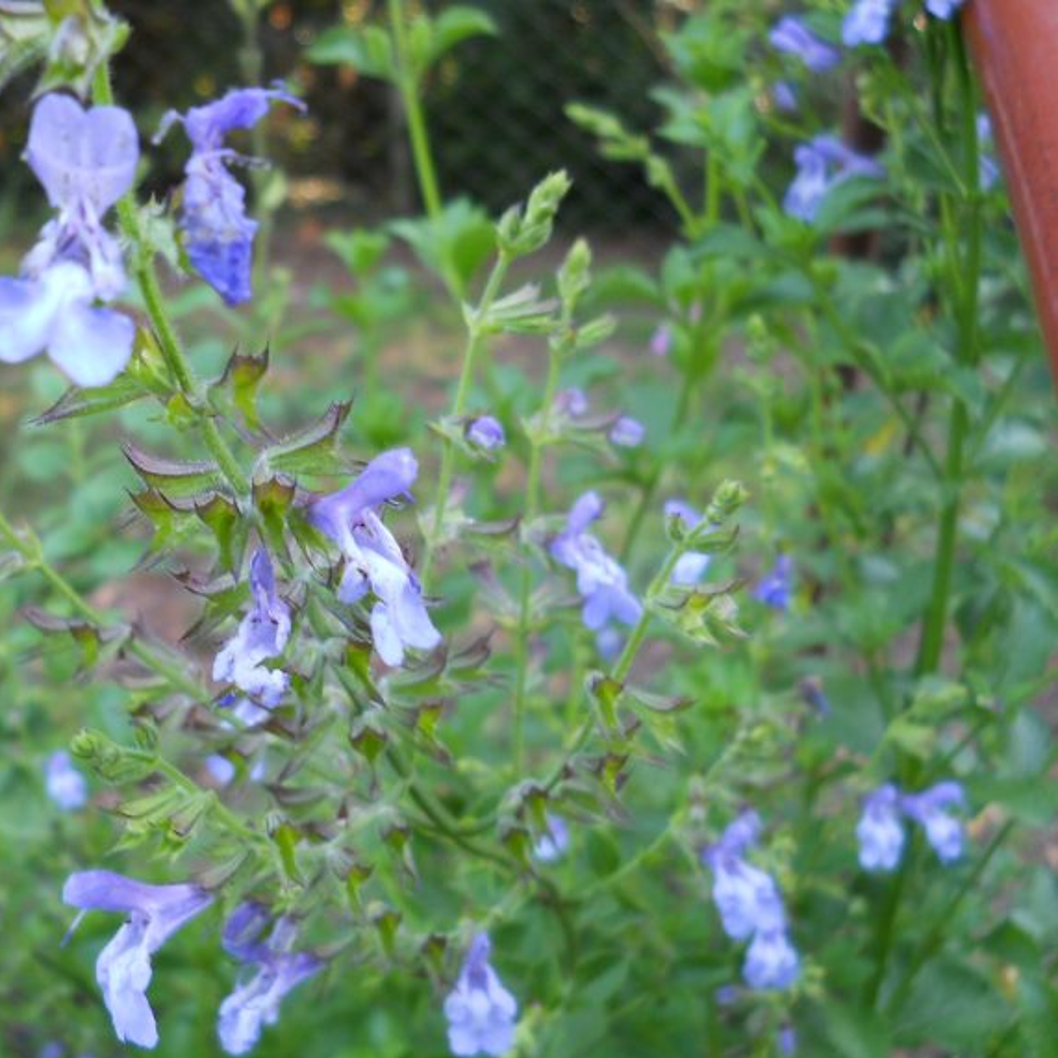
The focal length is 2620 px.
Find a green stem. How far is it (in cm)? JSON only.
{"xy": [966, 356], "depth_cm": 68.8}
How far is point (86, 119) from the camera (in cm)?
48.1
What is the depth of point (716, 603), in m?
0.559
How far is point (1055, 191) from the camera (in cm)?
53.7
